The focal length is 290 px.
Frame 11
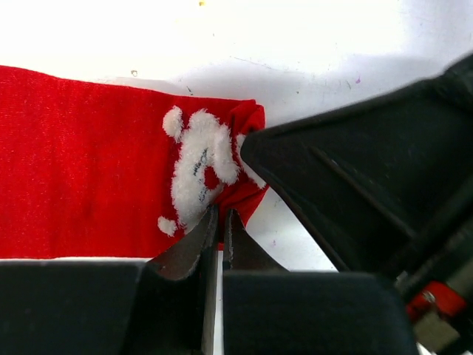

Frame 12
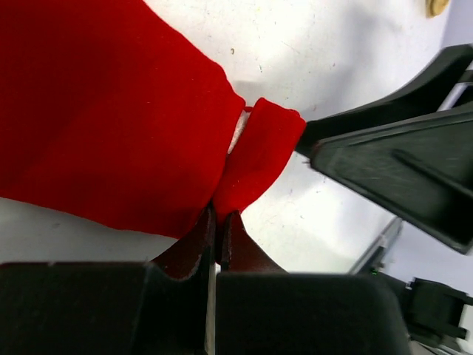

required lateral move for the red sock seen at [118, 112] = Left.
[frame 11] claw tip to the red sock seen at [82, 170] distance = 0.069 m.
